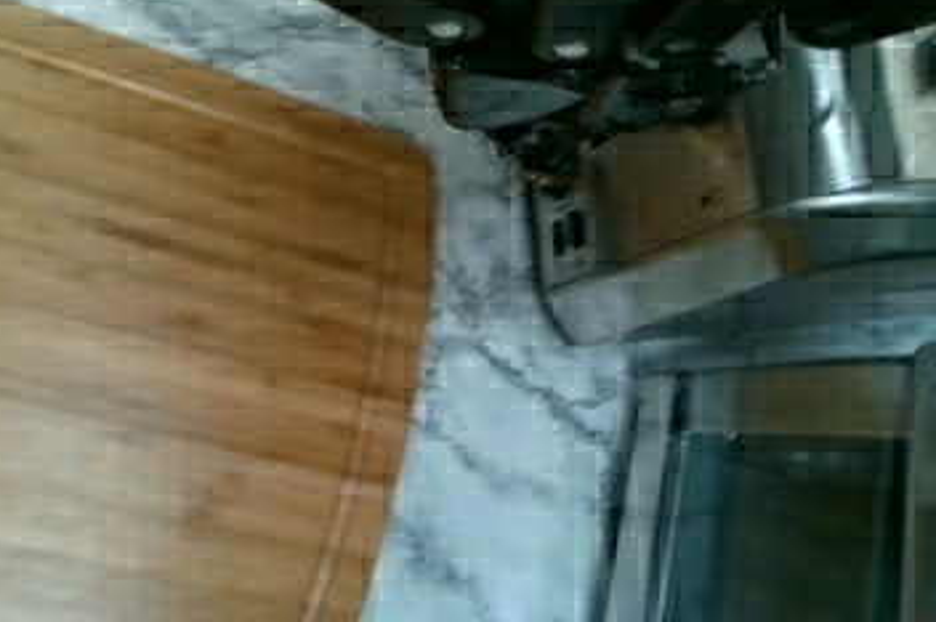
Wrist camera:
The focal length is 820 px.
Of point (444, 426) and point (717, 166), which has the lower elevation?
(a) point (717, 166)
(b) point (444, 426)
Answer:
b
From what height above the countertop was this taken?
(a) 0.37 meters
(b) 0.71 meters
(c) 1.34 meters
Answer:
a
